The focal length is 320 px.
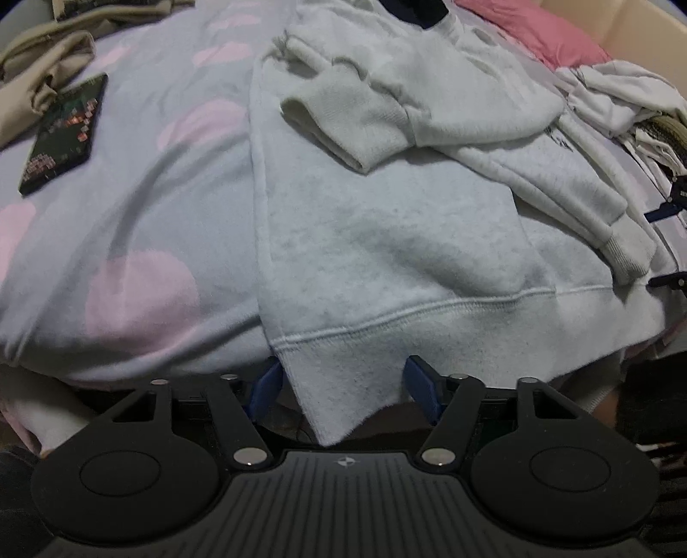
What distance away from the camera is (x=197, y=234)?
0.161m

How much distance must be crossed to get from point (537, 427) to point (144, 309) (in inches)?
6.73

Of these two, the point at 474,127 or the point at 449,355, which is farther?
the point at 474,127

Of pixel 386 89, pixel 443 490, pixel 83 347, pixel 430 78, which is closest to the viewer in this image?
pixel 443 490

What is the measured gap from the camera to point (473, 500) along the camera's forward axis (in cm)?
4.6

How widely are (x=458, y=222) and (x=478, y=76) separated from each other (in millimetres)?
239

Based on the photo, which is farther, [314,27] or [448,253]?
[314,27]

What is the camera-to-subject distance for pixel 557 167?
0.689 feet

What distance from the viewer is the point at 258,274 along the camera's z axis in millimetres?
155

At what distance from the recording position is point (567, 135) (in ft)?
1.049

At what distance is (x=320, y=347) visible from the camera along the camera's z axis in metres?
0.142

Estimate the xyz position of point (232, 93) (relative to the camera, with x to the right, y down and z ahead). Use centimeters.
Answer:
(-9.7, -16.5, 22.5)

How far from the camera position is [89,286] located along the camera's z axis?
13.4 centimetres

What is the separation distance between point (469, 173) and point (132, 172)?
23.3 cm

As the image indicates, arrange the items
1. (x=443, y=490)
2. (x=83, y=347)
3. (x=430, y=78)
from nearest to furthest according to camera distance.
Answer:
(x=443, y=490)
(x=83, y=347)
(x=430, y=78)

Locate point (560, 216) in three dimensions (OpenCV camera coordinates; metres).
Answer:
(0.169, -0.055, 0.207)

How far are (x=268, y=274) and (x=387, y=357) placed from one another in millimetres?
69

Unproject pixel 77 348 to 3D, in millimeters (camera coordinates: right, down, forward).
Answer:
(-156, 36, 134)

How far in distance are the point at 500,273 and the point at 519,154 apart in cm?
14.1

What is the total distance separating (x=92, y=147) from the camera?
0.177 m

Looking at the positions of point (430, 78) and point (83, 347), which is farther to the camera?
point (430, 78)

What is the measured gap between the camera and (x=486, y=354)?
160 millimetres

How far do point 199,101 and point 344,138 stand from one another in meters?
0.141
